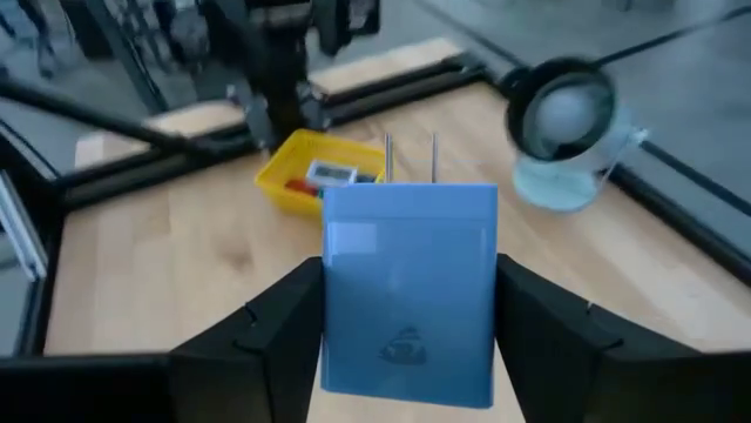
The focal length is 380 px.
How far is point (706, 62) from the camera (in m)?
2.247
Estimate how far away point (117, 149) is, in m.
0.623
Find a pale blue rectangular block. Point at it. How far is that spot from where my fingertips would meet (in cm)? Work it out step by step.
Where the fingertips would meet: at (411, 274), depth: about 10.9 cm
Pale blue rectangular block: at (410, 288), depth: about 9.1 cm
Forward = object depth - fingertip depth = 9.1 - 10.9 = -1.8 cm
Right of the fingertips: about -0.2 cm
Down from the fingertips: about 0.0 cm
Distance = sqrt(forward^2 + right^2 + down^2) = sqrt((-1.8)^2 + (-0.2)^2 + 0.0^2) = 1.8 cm
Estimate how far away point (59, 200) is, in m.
0.544
